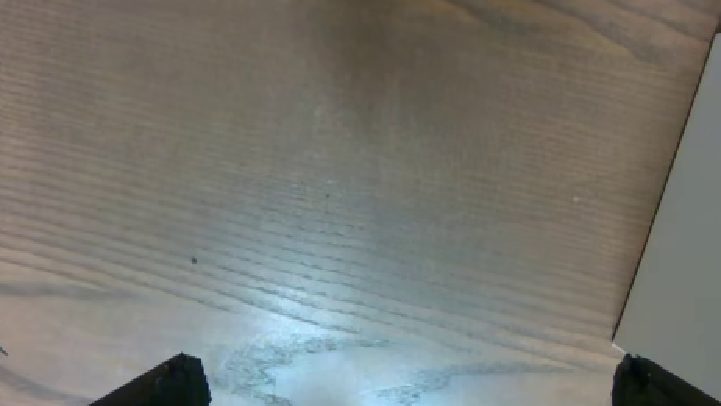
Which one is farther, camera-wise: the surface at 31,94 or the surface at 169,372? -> The surface at 31,94 sits farther back.
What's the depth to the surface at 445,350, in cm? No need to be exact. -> I'd say 29 cm.
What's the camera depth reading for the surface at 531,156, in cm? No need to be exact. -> I'd estimate 27 cm.
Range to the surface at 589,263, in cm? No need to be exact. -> Roughly 28 cm.
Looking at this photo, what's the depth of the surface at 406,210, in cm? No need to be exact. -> The depth is 28 cm.
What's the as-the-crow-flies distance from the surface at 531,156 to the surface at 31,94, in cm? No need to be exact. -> Looks like 26 cm.
